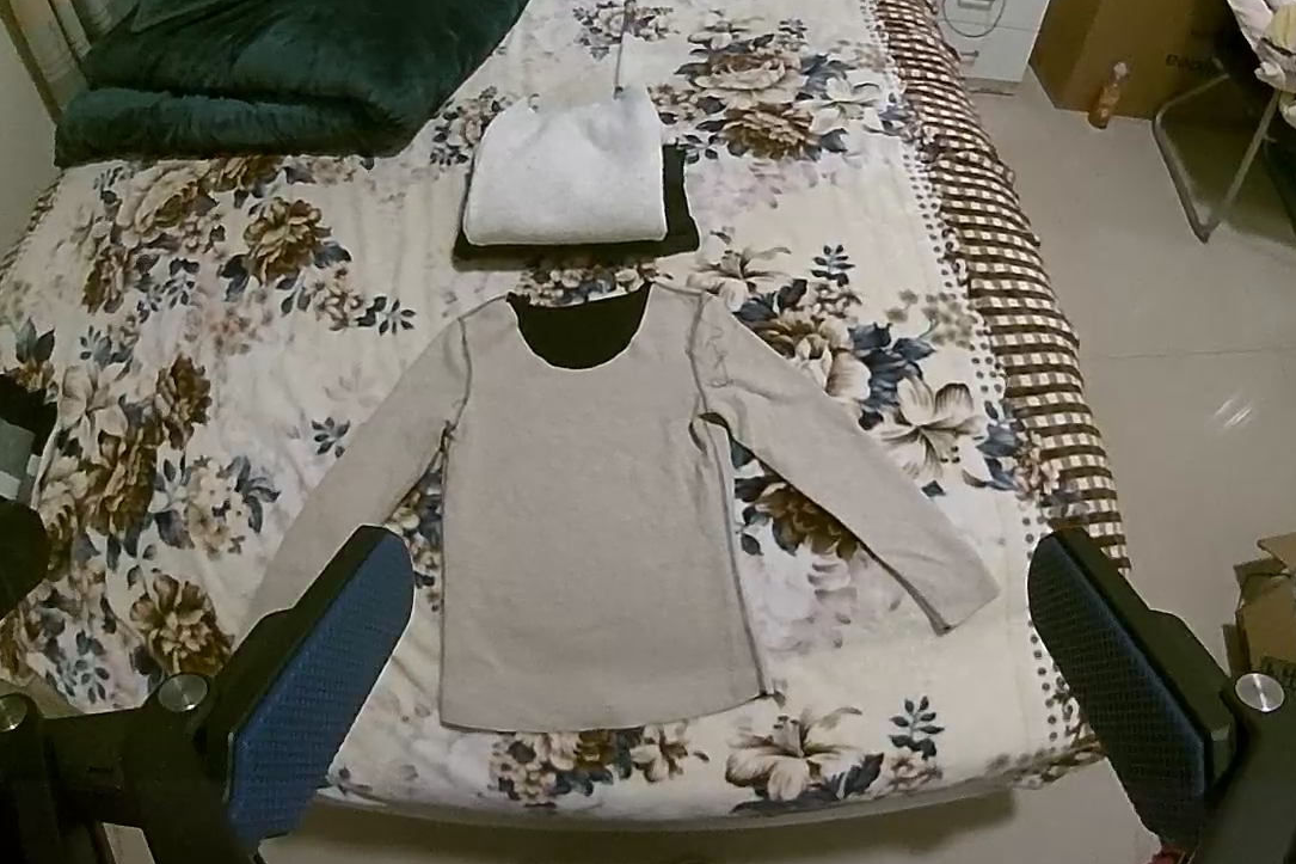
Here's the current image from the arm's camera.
**Question:** Need depth of the white cloth located at x=557, y=175 from the camera. (in cm) No need to be exact.
**Answer:** 88 cm.

**Question:** The white cloth located at x=557, y=175: how wide? (in cm) No need to be exact.
**Answer:** 24 cm.

**Question:** Tell me the distance from the viewpoint to the floral bedspread located at x=212, y=320. (in cm) No need to be exact.
**Answer:** 83 cm.

**Question:** Now find how far the white cloth located at x=557, y=175 is from the floral bedspread located at x=212, y=320. (in cm) No need to be exact.
**Answer:** 52 cm.

